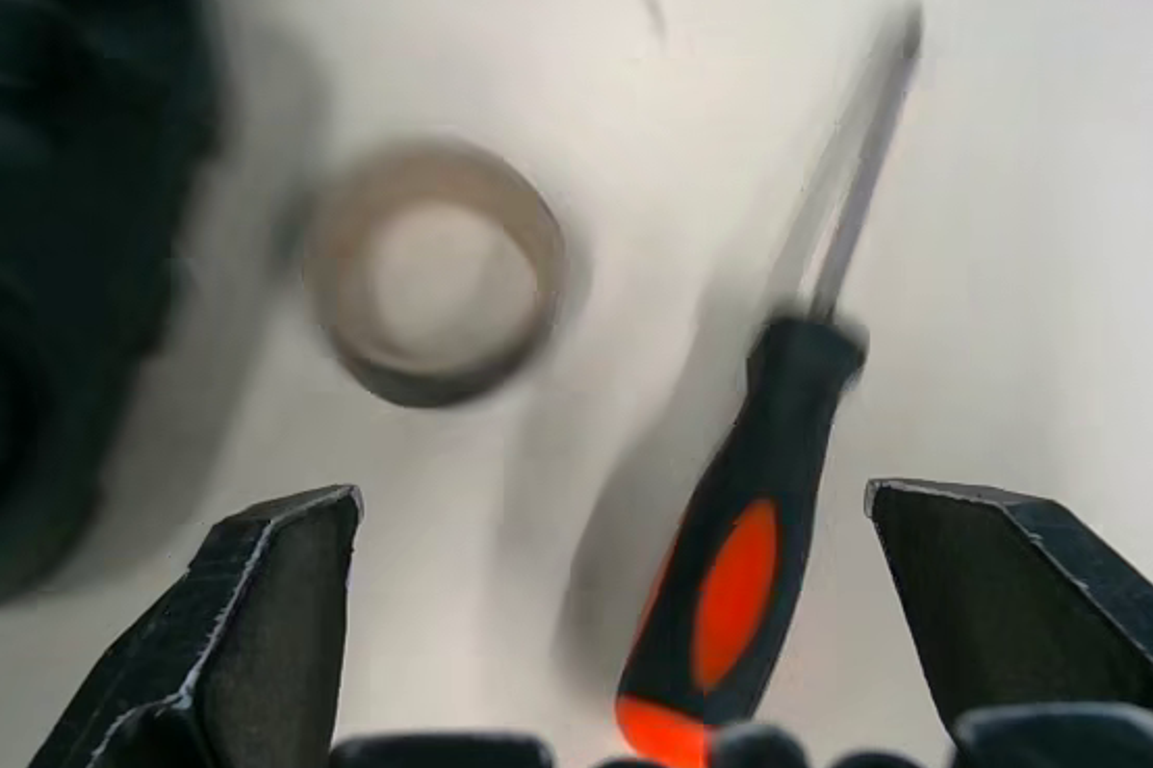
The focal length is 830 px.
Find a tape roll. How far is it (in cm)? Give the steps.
Location: (438, 173)
Endpoints: (368, 160), (505, 379)
Size in pixels = sqrt((505 - 368)^2 + (379 - 160)^2) = 258 px
True size: about 5.4 cm
Distance = focal length * true size / size in pixels = 830 * 5.4 / 258 = 17.4 cm
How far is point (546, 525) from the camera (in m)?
0.156
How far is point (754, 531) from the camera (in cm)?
15.2
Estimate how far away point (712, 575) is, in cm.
15.0
